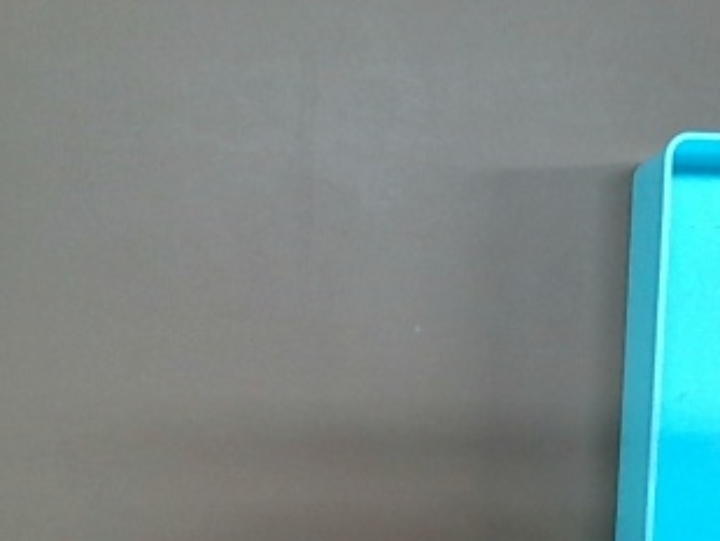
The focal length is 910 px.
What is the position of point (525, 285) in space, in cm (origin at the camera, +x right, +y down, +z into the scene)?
(11.6, 1.1, 62.8)

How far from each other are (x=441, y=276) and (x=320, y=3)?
204mm

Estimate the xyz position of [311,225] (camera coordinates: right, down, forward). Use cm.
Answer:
(-3.4, -3.1, 63.0)

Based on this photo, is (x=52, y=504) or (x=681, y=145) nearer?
(x=681, y=145)

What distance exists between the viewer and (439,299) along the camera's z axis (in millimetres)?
630

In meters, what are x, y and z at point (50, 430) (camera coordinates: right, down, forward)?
(-0.219, 0.114, 0.641)

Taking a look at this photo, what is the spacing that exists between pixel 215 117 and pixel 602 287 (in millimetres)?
293

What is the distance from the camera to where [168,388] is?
0.637 metres

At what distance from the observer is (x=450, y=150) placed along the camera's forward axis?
626mm

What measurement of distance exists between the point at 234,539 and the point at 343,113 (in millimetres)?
311

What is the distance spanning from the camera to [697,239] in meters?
0.621

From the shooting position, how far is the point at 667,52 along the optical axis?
0.620 m

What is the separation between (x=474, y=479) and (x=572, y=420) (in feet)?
0.265

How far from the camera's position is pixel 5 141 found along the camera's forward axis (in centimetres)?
63.3

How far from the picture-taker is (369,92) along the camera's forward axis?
626mm

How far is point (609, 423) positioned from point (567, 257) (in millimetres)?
121

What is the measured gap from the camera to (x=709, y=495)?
0.628 meters

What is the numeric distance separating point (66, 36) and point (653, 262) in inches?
16.48

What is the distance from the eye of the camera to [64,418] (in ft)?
2.099

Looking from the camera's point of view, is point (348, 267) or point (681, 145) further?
point (348, 267)

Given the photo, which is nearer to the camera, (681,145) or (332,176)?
(681,145)
